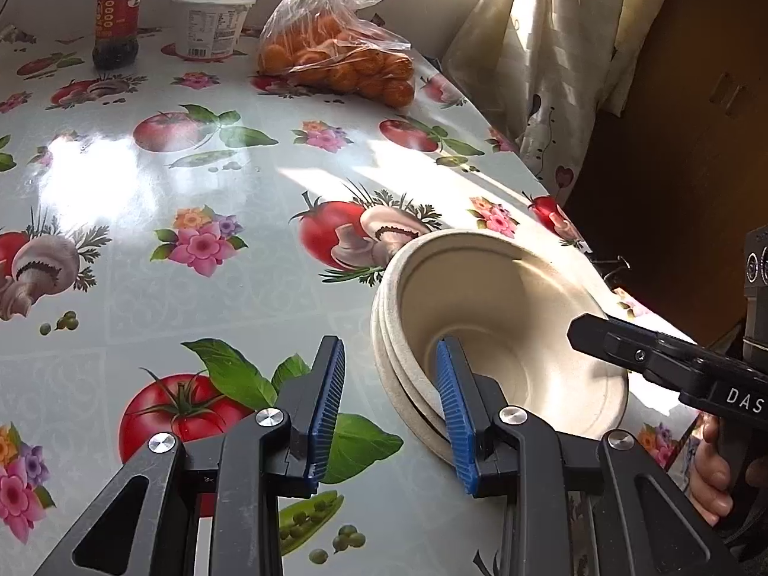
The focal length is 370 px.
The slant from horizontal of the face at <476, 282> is 47 degrees.
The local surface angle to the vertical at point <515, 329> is 33 degrees.
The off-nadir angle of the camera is 42 degrees.
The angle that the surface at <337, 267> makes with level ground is 0 degrees.
